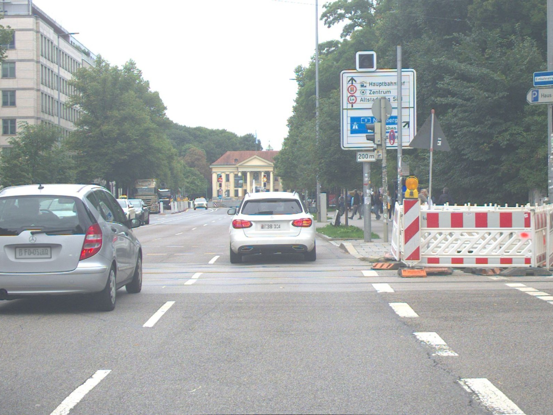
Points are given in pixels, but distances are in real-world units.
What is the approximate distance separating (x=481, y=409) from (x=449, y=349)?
320cm

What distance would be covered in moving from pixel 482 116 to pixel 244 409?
34076 millimetres

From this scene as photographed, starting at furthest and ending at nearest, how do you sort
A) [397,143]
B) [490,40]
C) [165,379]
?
[490,40] → [397,143] → [165,379]

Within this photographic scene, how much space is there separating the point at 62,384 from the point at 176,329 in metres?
3.58

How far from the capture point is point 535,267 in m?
19.5

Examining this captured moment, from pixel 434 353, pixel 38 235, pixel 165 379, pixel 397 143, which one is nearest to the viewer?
pixel 165 379

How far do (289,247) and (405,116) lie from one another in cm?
1427

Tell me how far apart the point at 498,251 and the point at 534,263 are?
14.1ft

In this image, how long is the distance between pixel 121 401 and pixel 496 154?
33709mm

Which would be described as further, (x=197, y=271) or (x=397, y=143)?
(x=397, y=143)

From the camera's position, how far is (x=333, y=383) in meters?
9.38

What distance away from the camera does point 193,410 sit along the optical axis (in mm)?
8197

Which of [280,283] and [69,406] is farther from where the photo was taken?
[280,283]

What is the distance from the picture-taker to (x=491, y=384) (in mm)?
9272

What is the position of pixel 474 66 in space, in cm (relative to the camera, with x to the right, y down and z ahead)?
(707, -499, 4227)

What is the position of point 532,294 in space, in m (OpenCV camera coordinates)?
(3.57, 1.21, 16.51)

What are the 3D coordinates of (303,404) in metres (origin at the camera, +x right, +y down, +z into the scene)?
(0.19, 1.39, 8.39)

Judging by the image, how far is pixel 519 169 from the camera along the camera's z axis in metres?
40.9

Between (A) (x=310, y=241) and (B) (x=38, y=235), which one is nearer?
(B) (x=38, y=235)

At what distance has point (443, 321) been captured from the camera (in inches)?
534

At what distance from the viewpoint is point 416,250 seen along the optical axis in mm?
19458

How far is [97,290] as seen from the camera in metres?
13.6

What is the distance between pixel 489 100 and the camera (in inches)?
1565
